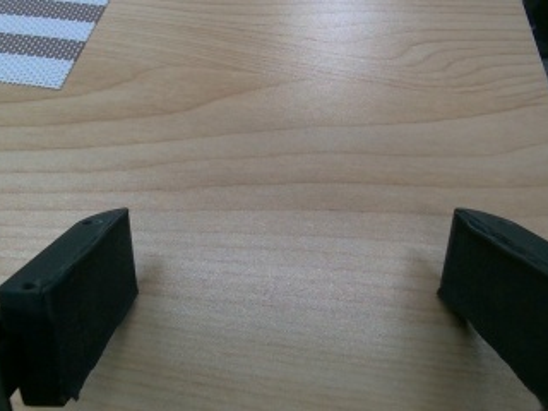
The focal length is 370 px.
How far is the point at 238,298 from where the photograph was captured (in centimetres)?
10.0

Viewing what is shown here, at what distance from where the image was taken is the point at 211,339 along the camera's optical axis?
95mm

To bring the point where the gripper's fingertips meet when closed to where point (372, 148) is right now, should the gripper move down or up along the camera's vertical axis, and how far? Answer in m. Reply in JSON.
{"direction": "up", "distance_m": 0.026}

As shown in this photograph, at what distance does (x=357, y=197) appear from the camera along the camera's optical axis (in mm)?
116

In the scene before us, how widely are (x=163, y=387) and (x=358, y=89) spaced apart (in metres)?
0.12

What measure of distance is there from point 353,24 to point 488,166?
0.08 meters

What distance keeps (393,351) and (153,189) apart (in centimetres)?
8.2

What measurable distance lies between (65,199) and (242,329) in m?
0.07

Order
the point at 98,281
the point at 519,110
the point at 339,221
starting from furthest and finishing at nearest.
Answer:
the point at 519,110 > the point at 339,221 > the point at 98,281

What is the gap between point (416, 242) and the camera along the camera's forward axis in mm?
110

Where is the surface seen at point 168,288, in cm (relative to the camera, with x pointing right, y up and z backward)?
(-2.9, -2.3, -10.0)

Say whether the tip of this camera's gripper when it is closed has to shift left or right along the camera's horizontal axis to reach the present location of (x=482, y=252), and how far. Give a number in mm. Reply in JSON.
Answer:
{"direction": "right", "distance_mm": 38}

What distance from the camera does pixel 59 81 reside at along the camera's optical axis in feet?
0.44

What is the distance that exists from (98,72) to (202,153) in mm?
56

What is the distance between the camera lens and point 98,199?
0.368ft

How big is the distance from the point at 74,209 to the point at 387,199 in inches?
3.77

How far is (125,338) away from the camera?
9.4 centimetres

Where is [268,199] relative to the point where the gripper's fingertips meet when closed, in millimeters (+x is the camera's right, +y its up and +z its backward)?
(-6, 8, -2)

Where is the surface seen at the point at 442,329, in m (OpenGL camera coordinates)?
(0.044, -0.032, -0.098)

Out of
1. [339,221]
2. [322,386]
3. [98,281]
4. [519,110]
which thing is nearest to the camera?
[98,281]

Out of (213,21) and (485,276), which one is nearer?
(485,276)

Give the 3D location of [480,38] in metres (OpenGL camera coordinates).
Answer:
(0.083, 0.067, -0.153)

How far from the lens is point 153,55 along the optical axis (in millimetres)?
142

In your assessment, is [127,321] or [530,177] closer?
[127,321]

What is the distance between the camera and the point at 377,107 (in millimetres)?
134

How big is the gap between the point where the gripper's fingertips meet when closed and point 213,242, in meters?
0.02

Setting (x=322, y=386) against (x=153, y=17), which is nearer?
(x=322, y=386)
